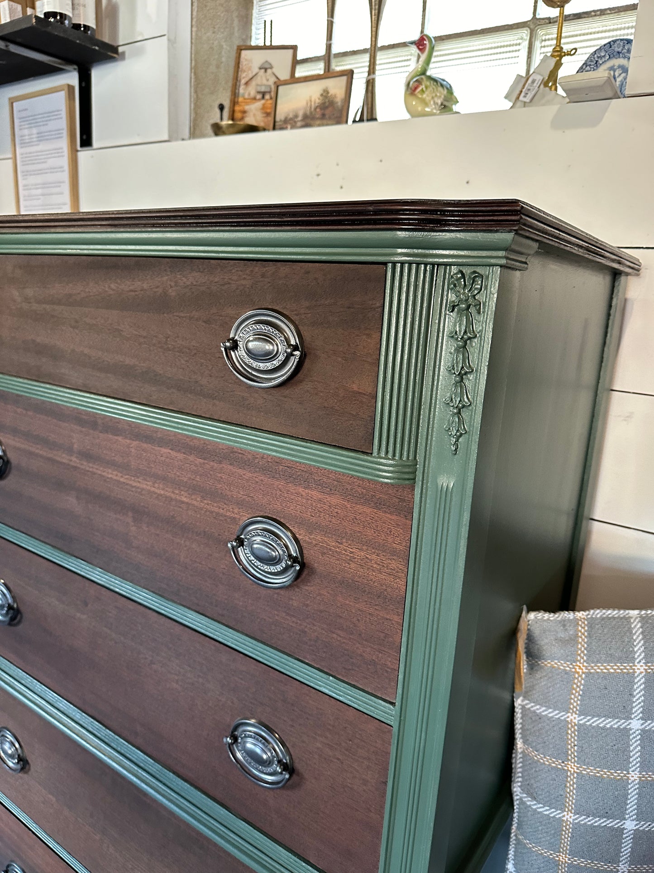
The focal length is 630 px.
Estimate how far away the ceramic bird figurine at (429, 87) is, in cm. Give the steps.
Endpoints: (421, 34), (452, 113)
Real size ≈ 16.2 cm
Apparent size = √((452 − 421)² + (113 − 34)²) = 85 px
Distance = focal length × real size ÷ apparent size = 630 × 16.2 ÷ 85 = 120.1 cm
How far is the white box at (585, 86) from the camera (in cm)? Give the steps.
Endpoints: (562, 89), (616, 84)
Real size ≈ 8.6 cm
Apparent size = √((616 − 562)² + (89 − 84)²) = 54 px
Distance = focal length × real size ÷ apparent size = 630 × 8.6 ÷ 54 = 100.3 cm
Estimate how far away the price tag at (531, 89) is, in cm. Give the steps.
Endpoints: (539, 74), (522, 102)
Real size ≈ 5.6 cm
Apparent size = √((539 − 522)² + (102 − 74)²) = 33 px
Distance = focal length × real size ÷ apparent size = 630 × 5.6 ÷ 33 = 106.9 cm
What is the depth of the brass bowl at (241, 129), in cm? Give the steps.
Endpoints: (212, 132), (264, 128)
Real size ≈ 11.8 cm
Apparent size = √((264 − 212)² + (132 − 128)²) = 52 px
Distance = focal length × real size ÷ apparent size = 630 × 11.8 ÷ 52 = 143.0 cm
